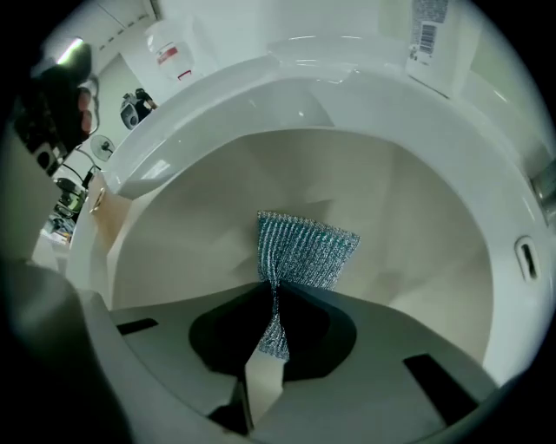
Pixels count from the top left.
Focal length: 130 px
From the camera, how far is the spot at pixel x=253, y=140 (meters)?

approx. 0.093 meters

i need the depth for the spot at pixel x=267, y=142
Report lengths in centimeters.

approx. 9.3 centimeters

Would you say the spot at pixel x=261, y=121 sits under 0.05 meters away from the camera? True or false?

false

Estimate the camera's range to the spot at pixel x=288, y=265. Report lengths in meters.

approx. 0.111 meters

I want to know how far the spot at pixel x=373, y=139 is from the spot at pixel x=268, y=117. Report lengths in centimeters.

approx. 11.0 centimeters

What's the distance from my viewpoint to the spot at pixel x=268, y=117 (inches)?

approx. 4.9 inches

